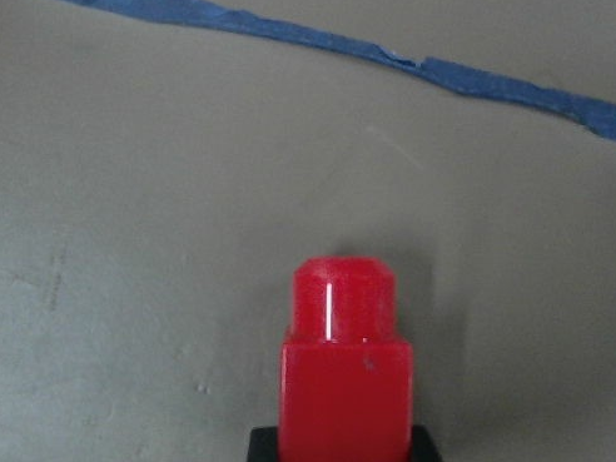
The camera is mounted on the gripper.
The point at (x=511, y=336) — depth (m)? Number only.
0.165

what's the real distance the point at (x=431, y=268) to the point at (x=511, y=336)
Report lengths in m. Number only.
0.030

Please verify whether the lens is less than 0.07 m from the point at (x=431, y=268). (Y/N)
N

